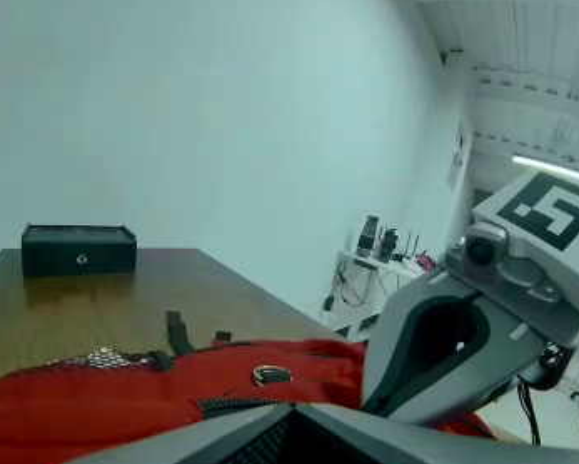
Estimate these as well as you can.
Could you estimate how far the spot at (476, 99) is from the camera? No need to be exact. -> 249 cm
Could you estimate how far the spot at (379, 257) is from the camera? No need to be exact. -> 148 cm
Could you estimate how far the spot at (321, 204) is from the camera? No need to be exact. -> 129 cm
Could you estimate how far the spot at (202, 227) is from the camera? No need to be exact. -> 85 cm
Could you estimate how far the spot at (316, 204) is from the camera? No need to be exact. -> 126 cm
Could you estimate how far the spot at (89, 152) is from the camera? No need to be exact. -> 55 cm
